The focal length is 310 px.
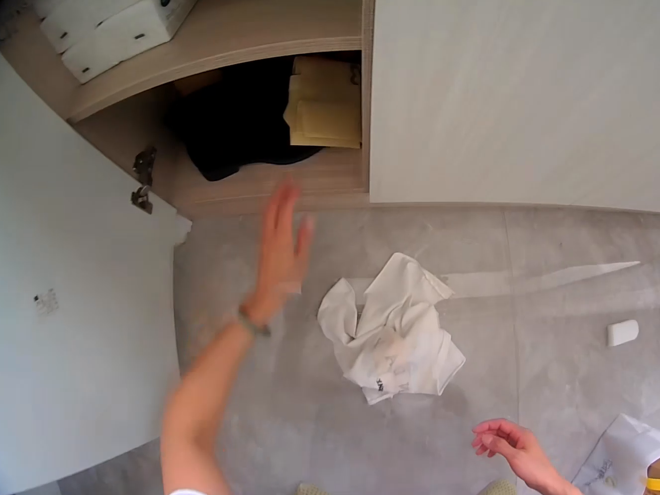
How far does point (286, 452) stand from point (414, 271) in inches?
17.21

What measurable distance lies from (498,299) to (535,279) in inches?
3.77

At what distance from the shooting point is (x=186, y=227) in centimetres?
61.5

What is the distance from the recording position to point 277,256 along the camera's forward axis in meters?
0.400

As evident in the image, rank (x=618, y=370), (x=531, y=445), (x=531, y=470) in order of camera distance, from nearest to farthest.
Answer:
(x=531, y=470), (x=531, y=445), (x=618, y=370)

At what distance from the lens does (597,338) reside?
1.511ft

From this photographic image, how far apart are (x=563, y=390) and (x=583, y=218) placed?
1.301 ft

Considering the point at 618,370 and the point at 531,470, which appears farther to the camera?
the point at 618,370

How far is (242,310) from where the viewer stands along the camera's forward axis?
1.240 ft

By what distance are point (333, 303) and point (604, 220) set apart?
66.5cm

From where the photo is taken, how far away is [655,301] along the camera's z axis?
443 millimetres

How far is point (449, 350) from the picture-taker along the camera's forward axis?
500 mm

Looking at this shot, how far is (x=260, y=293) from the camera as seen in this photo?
39.4 cm

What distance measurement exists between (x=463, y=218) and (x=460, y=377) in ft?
1.019

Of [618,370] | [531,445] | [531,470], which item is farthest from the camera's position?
[618,370]

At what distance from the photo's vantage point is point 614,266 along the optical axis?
48.8 centimetres

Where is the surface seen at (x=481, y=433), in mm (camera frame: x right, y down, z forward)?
(204, 272, 341)

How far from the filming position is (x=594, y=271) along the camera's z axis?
495 millimetres

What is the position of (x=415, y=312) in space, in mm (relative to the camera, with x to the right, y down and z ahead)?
(145, 112, 505)

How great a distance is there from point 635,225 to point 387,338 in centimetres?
72.2

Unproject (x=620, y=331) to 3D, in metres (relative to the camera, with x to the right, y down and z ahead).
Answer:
(0.622, 0.187, 0.423)
